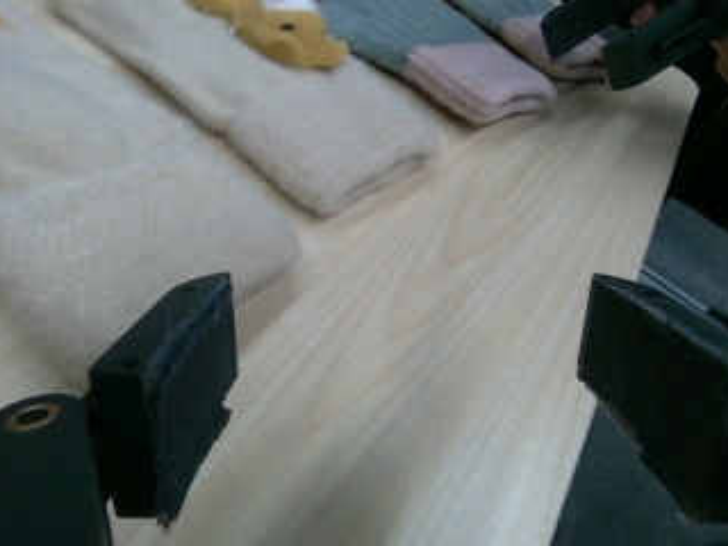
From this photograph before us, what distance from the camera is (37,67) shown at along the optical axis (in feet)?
0.599

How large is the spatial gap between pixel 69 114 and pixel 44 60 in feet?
0.139

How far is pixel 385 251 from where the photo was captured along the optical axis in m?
0.180

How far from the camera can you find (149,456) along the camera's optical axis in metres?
0.065

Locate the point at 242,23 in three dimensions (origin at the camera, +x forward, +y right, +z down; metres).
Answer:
(0.225, -0.056, -0.114)

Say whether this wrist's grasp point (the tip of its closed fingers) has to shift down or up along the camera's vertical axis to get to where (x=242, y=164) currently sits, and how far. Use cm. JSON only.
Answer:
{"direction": "up", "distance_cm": 4.8}

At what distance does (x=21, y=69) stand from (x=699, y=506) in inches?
8.99

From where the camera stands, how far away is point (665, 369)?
0.078 m

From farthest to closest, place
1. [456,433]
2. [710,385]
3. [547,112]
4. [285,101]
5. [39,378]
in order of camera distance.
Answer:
1. [547,112]
2. [285,101]
3. [456,433]
4. [39,378]
5. [710,385]

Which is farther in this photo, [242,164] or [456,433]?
[242,164]

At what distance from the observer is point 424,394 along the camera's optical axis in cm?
14.8

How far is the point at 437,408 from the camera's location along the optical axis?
14.7cm

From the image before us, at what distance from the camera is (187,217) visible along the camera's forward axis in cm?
14.0

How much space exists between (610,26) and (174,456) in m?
0.322

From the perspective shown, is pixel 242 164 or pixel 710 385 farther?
pixel 242 164

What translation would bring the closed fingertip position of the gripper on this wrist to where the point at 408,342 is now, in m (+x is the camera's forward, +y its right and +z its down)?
(0.045, 0.004, 0.015)

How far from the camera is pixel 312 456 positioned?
12.8 cm

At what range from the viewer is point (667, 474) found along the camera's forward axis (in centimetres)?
7.7

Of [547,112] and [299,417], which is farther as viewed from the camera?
[547,112]

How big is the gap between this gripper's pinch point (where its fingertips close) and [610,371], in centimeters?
4.3

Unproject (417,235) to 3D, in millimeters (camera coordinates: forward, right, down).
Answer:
(190, 20, -14)

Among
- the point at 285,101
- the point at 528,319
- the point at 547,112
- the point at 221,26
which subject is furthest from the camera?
the point at 547,112

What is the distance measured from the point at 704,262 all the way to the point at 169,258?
172.1cm

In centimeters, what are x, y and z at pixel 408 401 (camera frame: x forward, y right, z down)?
(14.5, 1.3, 3.8)

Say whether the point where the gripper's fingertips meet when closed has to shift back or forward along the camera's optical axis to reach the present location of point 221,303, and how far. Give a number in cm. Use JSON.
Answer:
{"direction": "back", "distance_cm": 2.6}

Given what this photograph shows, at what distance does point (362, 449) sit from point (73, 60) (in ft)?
0.605

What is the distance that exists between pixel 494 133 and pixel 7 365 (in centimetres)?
22.4
